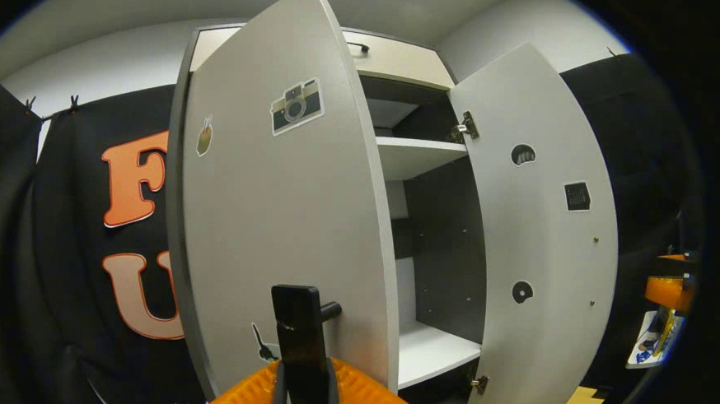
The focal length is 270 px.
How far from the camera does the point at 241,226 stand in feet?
0.454

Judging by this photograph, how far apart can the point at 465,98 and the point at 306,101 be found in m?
0.185

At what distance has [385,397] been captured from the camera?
7.9 cm

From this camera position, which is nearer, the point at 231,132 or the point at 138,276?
the point at 231,132

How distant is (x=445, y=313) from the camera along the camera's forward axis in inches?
11.49

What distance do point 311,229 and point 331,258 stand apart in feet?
0.060

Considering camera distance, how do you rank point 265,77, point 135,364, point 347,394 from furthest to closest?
point 135,364 → point 265,77 → point 347,394

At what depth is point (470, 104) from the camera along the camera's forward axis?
23.1 centimetres

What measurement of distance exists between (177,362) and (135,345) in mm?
80

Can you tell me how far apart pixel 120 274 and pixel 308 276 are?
36.5 centimetres

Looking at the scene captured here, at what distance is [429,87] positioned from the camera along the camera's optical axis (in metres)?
0.251

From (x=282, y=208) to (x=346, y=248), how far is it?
4.2cm

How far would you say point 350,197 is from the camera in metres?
0.113

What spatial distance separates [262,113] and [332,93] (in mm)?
48

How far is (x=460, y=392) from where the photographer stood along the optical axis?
22.8 cm

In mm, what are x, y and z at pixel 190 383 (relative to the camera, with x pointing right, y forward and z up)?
(-264, 266, -339)

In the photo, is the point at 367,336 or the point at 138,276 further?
the point at 138,276

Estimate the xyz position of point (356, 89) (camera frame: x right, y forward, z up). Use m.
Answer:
(0.001, 0.119, 0.063)

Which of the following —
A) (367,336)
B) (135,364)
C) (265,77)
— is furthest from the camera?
(135,364)

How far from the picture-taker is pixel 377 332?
0.336ft

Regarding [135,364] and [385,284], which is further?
[135,364]

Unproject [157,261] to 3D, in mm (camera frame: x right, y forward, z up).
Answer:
(-293, 292, -92)

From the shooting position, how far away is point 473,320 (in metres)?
0.243
